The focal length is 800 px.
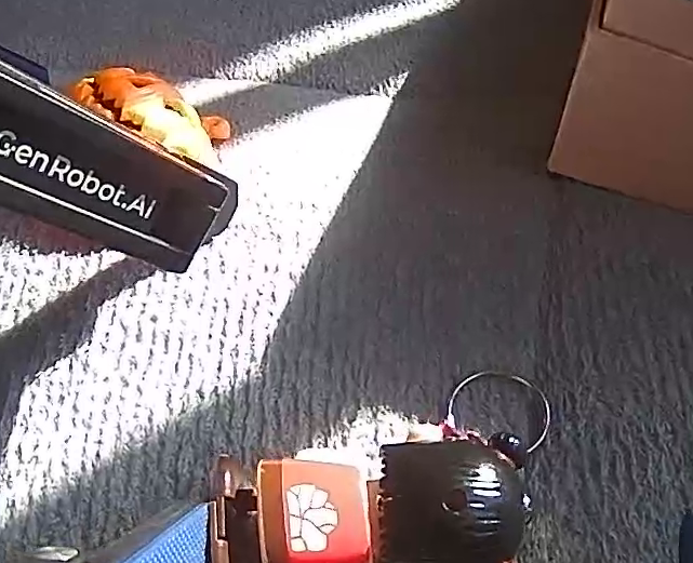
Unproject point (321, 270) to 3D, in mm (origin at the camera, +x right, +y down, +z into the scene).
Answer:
(-7, -3, 215)

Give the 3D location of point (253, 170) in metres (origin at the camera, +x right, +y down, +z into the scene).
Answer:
(-0.028, -0.033, 0.240)

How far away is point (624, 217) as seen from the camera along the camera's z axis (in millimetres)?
226

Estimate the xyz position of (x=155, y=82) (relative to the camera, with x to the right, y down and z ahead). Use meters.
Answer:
(-0.055, -0.057, 0.223)

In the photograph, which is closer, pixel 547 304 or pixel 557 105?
pixel 547 304

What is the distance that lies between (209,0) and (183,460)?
0.644 ft

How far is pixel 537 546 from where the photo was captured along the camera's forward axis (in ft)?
0.541

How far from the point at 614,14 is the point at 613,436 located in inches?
4.21

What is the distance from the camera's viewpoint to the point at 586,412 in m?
0.185

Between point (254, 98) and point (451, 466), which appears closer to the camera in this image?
point (451, 466)

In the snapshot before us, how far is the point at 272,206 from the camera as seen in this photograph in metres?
0.230

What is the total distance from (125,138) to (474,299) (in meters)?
0.110

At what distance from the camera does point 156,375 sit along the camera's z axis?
0.630 ft

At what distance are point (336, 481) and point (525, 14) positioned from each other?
0.767 feet

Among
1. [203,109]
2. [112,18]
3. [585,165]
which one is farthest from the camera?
[112,18]

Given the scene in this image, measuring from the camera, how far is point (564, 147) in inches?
8.97

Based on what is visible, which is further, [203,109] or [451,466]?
[203,109]

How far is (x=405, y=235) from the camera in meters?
0.225

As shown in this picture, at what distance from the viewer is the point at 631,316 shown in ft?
0.666

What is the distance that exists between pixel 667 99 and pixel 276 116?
12.2 cm

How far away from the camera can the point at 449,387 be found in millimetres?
192

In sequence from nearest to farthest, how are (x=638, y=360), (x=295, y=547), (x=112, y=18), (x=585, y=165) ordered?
(x=295, y=547) → (x=638, y=360) → (x=585, y=165) → (x=112, y=18)

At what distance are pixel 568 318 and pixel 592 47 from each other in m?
0.072
